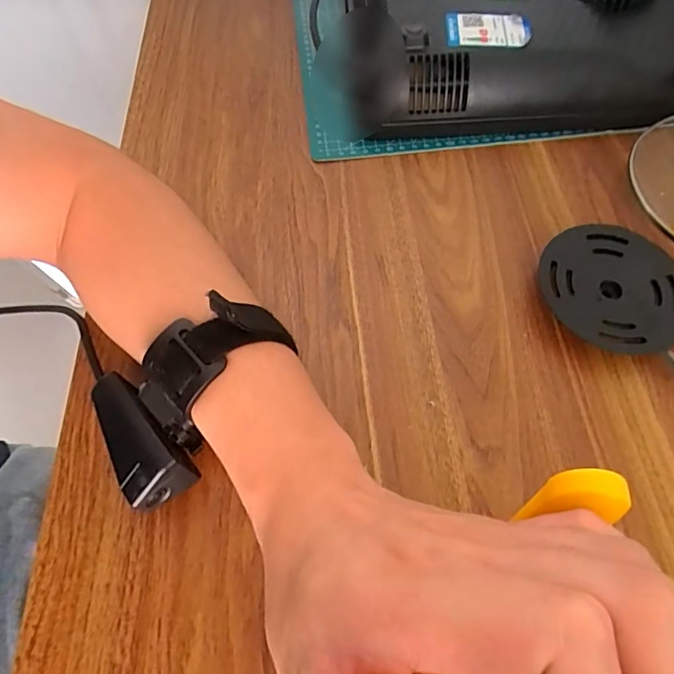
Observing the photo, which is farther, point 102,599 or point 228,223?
point 228,223

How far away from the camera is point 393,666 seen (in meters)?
0.134

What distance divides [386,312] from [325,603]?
195mm

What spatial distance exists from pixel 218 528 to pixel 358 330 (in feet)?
0.445

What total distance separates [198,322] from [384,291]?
0.131 meters

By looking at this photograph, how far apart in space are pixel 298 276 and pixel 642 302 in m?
0.224

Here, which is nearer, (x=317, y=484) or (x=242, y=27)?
(x=317, y=484)

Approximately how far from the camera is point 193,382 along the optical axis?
233 mm

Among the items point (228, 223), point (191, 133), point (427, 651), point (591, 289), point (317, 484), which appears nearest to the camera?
point (427, 651)

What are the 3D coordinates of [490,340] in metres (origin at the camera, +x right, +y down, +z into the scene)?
(0.097, 0.001, 0.305)

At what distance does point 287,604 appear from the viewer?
0.544ft

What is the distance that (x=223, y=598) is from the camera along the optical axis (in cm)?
25.2

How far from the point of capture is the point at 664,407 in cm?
28.3

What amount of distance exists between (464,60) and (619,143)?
0.485 feet

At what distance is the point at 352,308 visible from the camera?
12.63 inches

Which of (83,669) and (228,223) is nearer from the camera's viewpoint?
(83,669)

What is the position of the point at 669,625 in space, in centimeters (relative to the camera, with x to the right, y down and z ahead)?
(7.4, 6.4, 11.0)

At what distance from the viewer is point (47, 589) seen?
0.259 m

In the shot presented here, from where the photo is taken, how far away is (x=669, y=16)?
0.372 m

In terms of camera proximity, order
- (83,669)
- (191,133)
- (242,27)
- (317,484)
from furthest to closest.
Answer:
(242,27) > (191,133) > (83,669) > (317,484)

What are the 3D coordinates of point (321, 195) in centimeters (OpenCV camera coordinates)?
(-1.2, -10.8, 36.6)

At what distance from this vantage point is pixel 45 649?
0.249m

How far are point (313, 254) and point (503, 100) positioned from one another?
8.08 inches
